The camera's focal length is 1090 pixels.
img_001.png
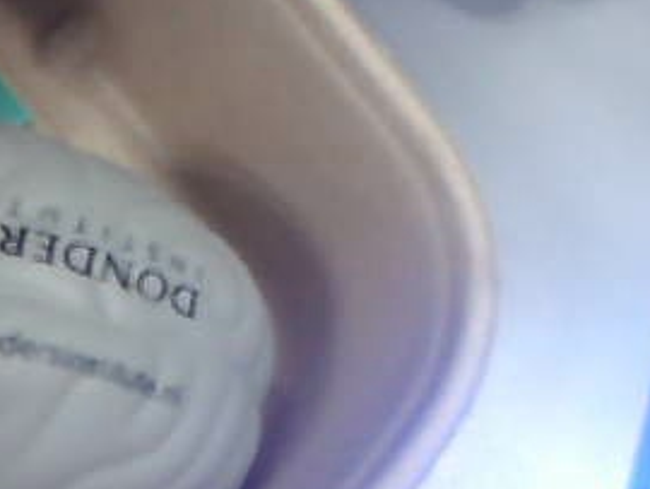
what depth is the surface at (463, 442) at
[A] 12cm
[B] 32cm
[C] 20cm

C

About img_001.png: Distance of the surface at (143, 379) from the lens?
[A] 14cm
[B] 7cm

A

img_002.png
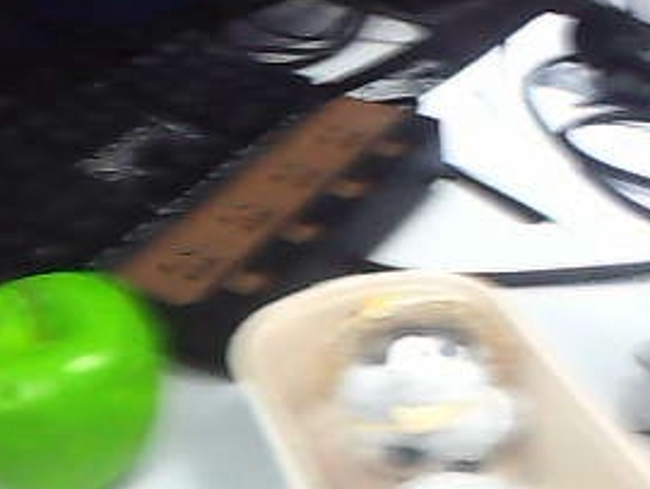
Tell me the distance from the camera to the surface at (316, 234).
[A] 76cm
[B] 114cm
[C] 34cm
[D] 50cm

D

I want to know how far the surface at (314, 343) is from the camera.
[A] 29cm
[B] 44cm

B

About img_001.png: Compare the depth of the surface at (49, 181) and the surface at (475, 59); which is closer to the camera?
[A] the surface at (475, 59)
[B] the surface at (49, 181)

B

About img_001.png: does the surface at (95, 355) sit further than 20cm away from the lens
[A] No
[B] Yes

A

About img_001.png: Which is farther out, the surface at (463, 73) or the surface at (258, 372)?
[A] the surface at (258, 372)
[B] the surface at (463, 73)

B

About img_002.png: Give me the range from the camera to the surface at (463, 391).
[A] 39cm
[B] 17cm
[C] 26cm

A

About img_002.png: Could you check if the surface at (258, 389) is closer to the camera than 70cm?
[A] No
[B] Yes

B

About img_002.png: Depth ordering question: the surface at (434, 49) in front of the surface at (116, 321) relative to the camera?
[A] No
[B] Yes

A

